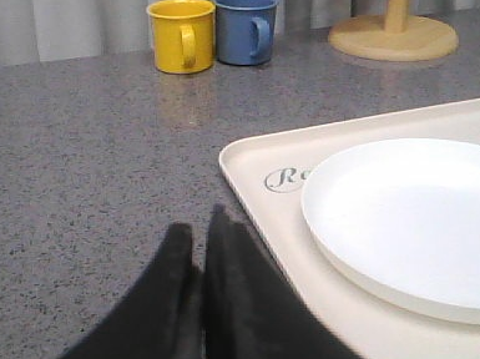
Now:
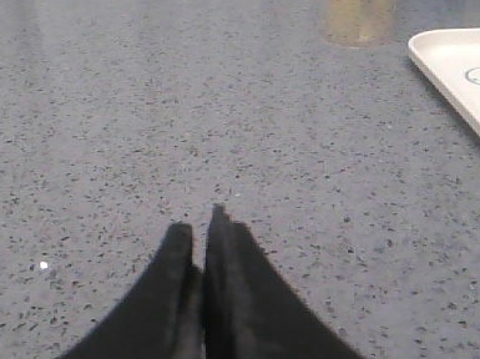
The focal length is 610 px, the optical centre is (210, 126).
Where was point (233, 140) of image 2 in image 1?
[77, 290]
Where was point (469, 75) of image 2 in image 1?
[267, 181]
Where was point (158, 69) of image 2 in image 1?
[4, 213]
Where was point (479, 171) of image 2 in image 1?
hidden
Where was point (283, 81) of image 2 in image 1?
[118, 211]
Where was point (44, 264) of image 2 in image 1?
out of view
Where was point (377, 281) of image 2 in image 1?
out of view
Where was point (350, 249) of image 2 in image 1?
out of view
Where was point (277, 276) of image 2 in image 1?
on the gripper
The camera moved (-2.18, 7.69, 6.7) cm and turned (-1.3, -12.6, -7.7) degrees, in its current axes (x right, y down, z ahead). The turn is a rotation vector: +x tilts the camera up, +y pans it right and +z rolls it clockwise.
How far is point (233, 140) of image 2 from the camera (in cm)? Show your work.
In image 1: (77, 290)
Lens distortion: small
Without the rotation = (77, 290) rotated by (1.3, 12.6, 7.7) degrees = (194, 261)
Disparity in y = 261 - 140 = 121 px
Pixels from centre = 261 - 126 = 135 px
Depth = (focal length × move down - pixels from centre × move ahead) / disparity = (610 × 7.69 - 135 × 6.7) / 121 = (4690.9 - 904.5) / 121 = 3786.4 / 121 = 31.3 cm
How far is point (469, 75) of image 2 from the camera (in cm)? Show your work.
In image 1: (267, 181)
Lens distortion: small
Without the rotation = (267, 181) rotated by (1.3, 12.6, 7.7) degrees = (399, 186)
Disparity in y = 186 - 75 = 111 px
Pixels from centre = 186 - 126 = 60 px
Depth = (focal length × move down - pixels from centre × move ahead) / disparity = (610 × 7.69 - 60 × 6.7) / 111 = (4690.9 - 402) / 111 = 4288.9 / 111 = 38.6 cm
